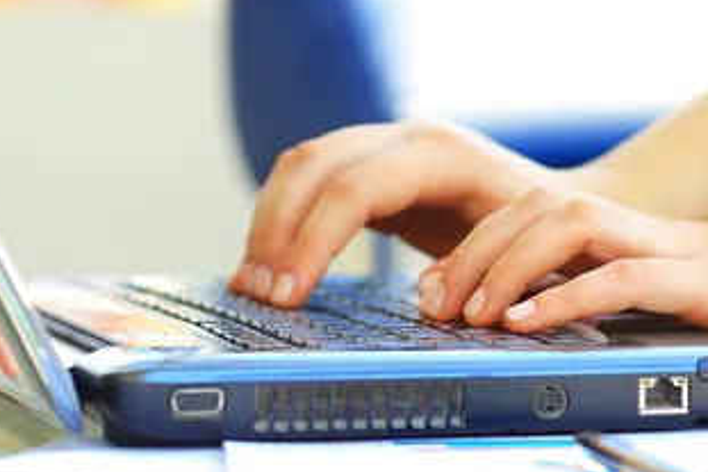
The actual length of the laptop vent is close to 6.0 cm.
The straight-line distance between the laptop keyboard at (x=335, y=318) and the laptop vent at (x=358, y=407) is 15.8 cm.
Along the camera's viewing axis, the laptop vent is 89.7 cm out.
